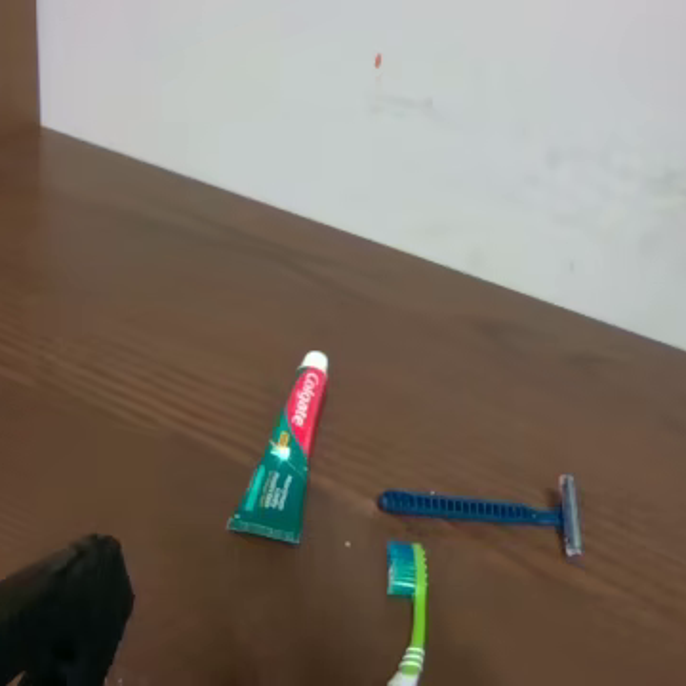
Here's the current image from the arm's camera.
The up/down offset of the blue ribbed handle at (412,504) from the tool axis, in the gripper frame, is 0.15 m down.
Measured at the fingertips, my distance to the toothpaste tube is 0.22 m.
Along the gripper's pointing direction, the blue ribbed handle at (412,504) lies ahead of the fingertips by 0.19 m.
